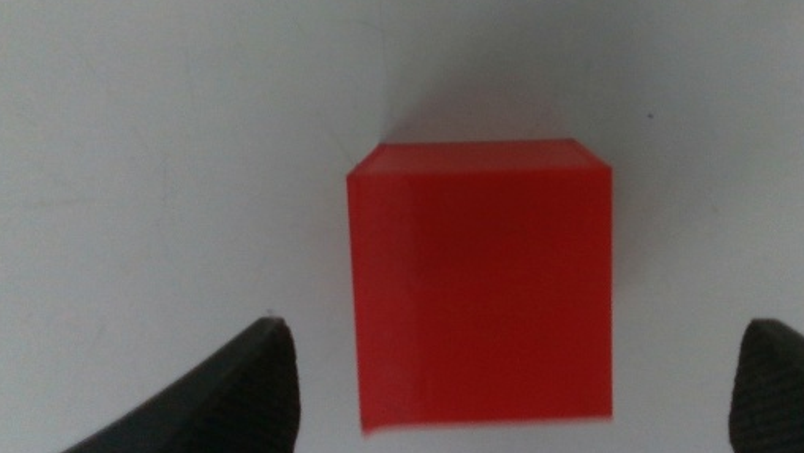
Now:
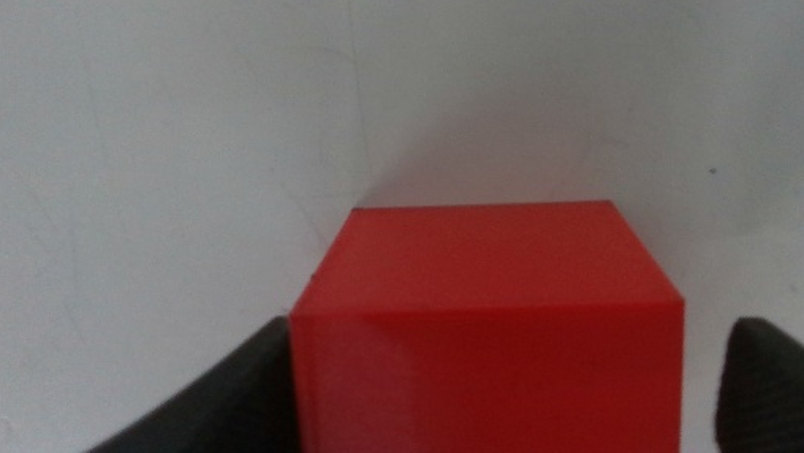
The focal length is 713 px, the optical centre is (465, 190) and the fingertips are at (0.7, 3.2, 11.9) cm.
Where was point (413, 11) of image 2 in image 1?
out of view
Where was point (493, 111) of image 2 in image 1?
[485, 71]
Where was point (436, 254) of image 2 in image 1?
[441, 160]
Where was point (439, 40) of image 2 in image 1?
[445, 16]
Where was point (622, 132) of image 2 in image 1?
[582, 86]
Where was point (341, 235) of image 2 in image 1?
[371, 154]
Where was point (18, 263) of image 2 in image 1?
[121, 187]
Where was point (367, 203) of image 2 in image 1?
[390, 140]
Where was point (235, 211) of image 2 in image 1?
[289, 145]
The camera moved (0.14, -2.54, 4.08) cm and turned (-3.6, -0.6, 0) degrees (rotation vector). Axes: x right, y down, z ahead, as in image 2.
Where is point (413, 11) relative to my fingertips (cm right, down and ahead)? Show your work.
Match in image 1: out of view, so can't triangulate
Depth by eye ≈ 12.4 cm
Right of the camera = (x - centre x) · depth / focal length = (413 - 465) · 12.4 / 713 = -0.9 cm
Down from the camera = (y - centre y) · depth / focal length = (11 - 190) · 12.4 / 713 = -3.1 cm
From the fingertips = (right, down, depth) - fingertips = (-0.9, -3.1, 12.4) - (0.7, 3.2, 11.9) = (-1.6, -6.3, 0.5) cm
Between the fingers? no
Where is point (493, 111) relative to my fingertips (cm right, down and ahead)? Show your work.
Match in image 1: (485, 71)
Lens distortion: small
Corrected for the turn = (485, 71) rotated by (3.6, 0.6, 0) degrees = (493, 24)
Shift in y = 24 - 111 = -87 px
Pixels from centre = 24 - 190 = -166 px
Depth = (focal length · move down - pixels from centre · move ahead) / shift = (713 · (-2.54) - (-166) · 4.08) / (-87) = (-1811.02 - (-677.28)) / (-87) = -1133.74 / (-87) = 13.0 cm
Right of the camera = (x - centre x) · depth / focal length = (493 - 465) · 13.0 / 713 = 0.5 cm
Down from the camera = (y - centre y) · depth / focal length = (111 - 190) · 13.0 / 713 = -1.4 cm
From the fingertips = (right, down, depth) - fingertips = (0.5, -1.4, 13.0) - (0.7, 3.2, 11.9) = (-0.2, -4.6, 1.1) cm
Between the fingers? no
